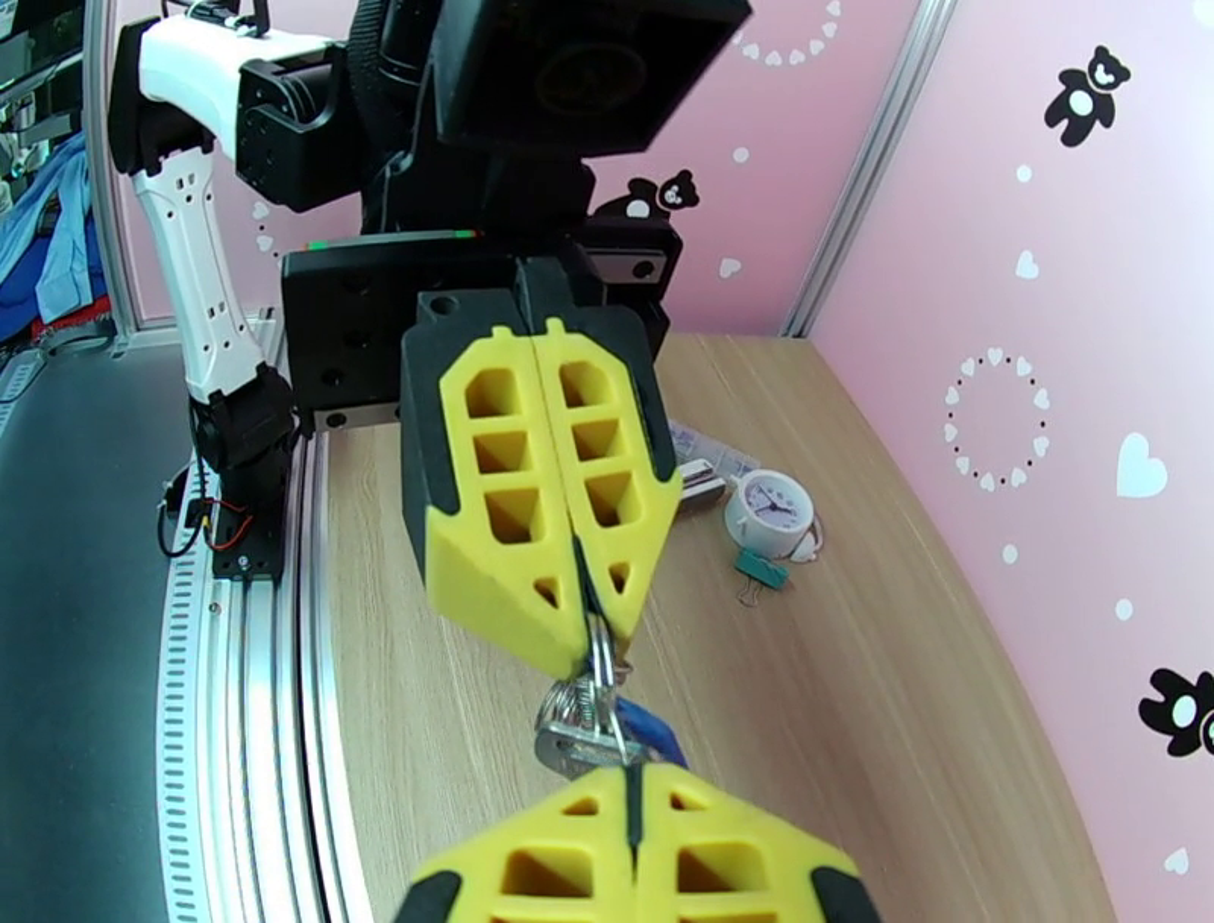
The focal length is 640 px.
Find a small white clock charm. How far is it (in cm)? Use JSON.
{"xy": [768, 510], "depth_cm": 65.2}
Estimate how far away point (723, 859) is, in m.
0.070
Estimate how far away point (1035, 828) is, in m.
0.482
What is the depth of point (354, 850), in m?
0.362
